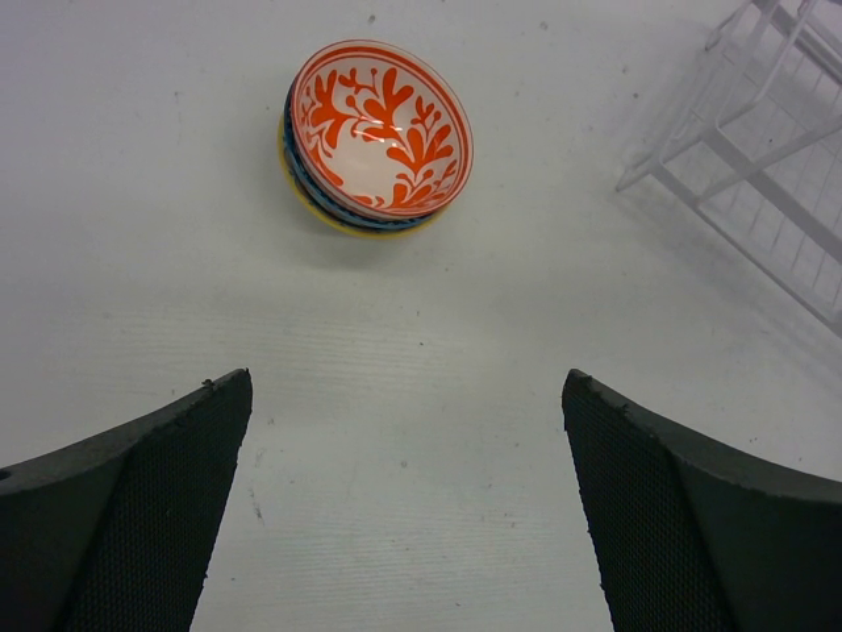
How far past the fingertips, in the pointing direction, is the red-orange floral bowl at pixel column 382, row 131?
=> 0.250 metres.
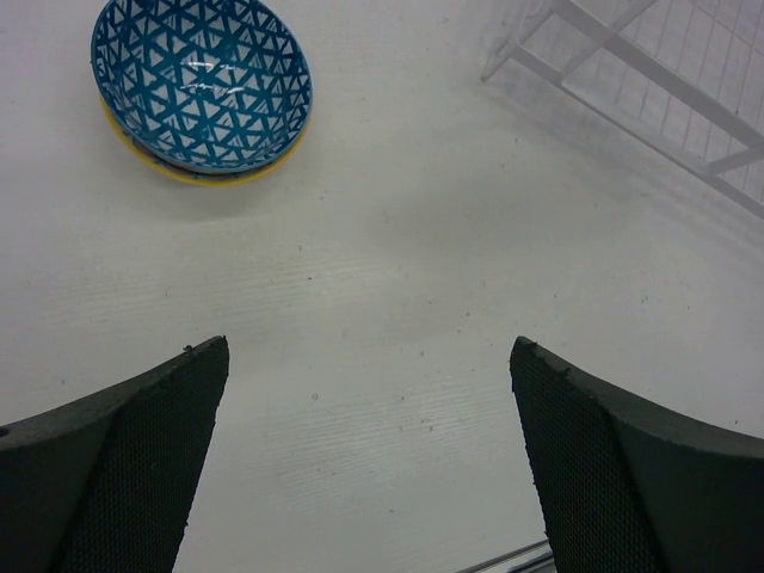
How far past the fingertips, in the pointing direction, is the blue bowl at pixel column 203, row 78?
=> 0.234 metres.
